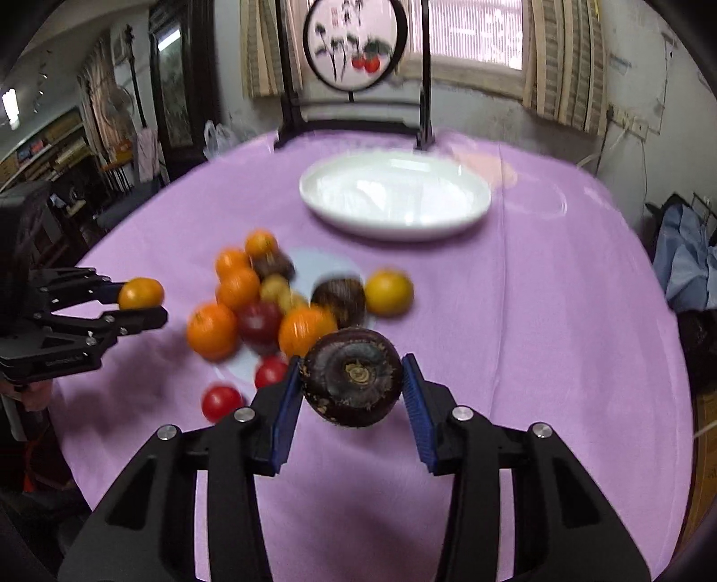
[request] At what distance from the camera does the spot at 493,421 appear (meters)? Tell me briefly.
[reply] Depth: 0.152 m.
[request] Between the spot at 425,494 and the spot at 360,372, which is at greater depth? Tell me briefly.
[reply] The spot at 425,494, by depth.
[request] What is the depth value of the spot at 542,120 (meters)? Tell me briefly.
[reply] It's about 0.727 m away.
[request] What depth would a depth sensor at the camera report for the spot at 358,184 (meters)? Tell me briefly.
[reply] 0.385 m from the camera.
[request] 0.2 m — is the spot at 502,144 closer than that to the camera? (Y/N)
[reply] N
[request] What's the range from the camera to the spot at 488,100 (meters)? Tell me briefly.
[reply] I'd estimate 0.789 m.
